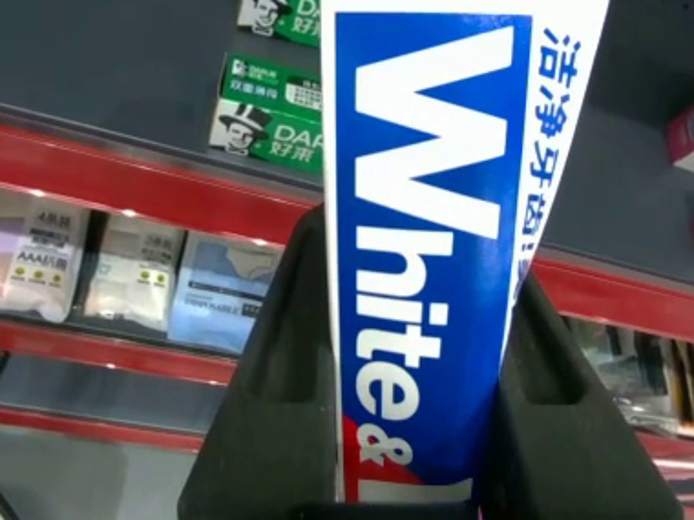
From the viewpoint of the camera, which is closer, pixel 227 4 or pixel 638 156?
pixel 227 4

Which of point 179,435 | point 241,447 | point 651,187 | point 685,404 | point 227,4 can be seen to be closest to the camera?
point 241,447

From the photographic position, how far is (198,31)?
0.375 metres

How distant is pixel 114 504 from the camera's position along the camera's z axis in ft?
3.432

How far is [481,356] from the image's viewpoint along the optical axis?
0.081 meters

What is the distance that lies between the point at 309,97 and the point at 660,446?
2.595ft

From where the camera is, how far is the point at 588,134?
0.468 meters

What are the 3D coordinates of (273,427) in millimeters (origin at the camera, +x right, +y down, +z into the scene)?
(-10, 22, 78)

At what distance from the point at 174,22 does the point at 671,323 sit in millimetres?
416

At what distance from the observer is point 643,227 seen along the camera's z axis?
446 millimetres

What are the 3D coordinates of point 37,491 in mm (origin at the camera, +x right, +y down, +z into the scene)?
(-523, 393, 1013)

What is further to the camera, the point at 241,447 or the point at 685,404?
the point at 685,404

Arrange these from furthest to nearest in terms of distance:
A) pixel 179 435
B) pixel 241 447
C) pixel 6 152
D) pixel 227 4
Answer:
1. pixel 179 435
2. pixel 227 4
3. pixel 6 152
4. pixel 241 447

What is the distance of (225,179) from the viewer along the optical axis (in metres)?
0.340

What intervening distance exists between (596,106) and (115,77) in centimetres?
36.7

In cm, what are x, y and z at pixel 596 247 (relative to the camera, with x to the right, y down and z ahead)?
(17.6, -0.9, 42.0)

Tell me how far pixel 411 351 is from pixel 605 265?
0.373 meters

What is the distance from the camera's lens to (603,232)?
430 mm

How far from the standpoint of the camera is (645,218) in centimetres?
45.2

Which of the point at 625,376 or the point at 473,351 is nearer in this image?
the point at 473,351

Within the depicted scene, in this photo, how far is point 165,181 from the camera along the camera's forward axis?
337 millimetres

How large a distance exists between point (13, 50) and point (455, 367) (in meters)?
0.342

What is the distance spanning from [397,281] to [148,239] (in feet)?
2.250
